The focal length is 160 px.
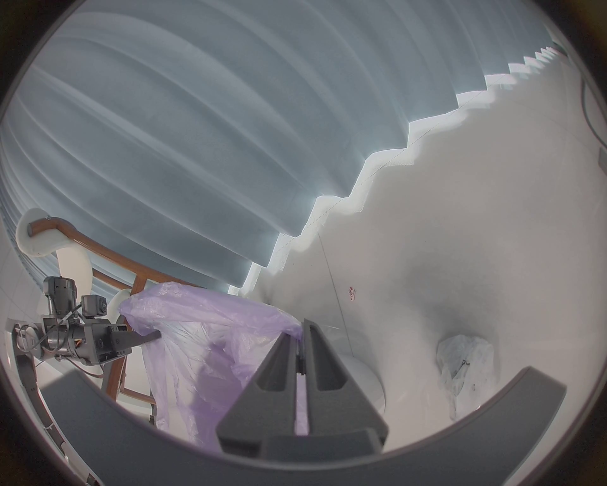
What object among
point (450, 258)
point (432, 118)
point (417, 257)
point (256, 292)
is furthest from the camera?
point (256, 292)

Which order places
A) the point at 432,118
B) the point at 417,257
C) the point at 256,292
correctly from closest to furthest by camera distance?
the point at 417,257
the point at 432,118
the point at 256,292

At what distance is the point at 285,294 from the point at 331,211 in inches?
11.87

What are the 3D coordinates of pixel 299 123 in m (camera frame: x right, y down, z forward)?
(-0.006, -0.279, 0.327)

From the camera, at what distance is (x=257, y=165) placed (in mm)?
409

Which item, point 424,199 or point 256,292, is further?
point 256,292

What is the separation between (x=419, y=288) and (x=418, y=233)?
10.8 cm

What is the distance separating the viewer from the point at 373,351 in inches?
9.98

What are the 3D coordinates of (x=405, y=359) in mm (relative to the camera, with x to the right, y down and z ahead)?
(170, 190, 207)

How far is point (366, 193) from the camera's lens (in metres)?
0.435

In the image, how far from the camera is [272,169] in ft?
1.432

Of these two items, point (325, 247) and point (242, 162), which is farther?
point (325, 247)

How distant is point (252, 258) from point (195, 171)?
13.27 inches

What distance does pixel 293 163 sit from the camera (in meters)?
0.418

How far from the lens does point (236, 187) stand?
39.3 centimetres

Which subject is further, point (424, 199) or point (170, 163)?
point (170, 163)

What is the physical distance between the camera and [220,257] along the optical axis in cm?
60.2

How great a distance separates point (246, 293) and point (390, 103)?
2.672 feet

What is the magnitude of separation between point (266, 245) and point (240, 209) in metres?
0.159

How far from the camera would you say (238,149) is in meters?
0.370

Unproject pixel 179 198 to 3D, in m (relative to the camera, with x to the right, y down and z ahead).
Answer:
(-0.359, -0.135, 0.400)

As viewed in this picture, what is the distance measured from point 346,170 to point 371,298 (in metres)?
0.334

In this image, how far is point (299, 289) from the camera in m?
0.464
